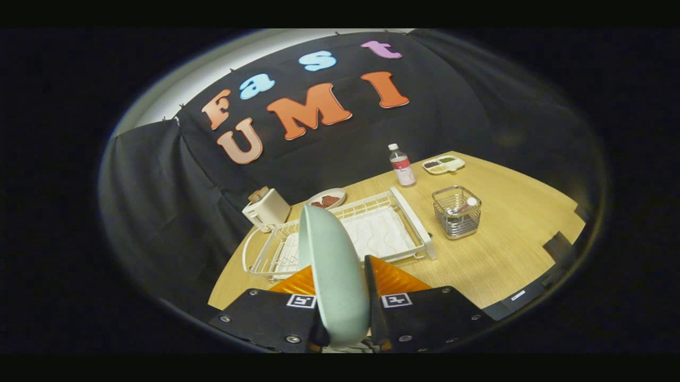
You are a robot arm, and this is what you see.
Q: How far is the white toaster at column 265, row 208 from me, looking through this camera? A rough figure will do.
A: The white toaster at column 265, row 208 sits about 62 centimetres away.
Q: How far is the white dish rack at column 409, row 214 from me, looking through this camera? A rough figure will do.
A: The white dish rack at column 409, row 214 sits about 29 centimetres away.
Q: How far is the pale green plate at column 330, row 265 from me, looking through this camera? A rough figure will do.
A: The pale green plate at column 330, row 265 sits about 9 centimetres away.
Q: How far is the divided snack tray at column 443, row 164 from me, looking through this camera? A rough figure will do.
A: The divided snack tray at column 443, row 164 sits about 59 centimetres away.
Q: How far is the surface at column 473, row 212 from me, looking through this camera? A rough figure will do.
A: The surface at column 473, row 212 sits about 26 centimetres away.
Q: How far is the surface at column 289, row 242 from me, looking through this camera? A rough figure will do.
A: The surface at column 289, row 242 sits about 52 centimetres away.
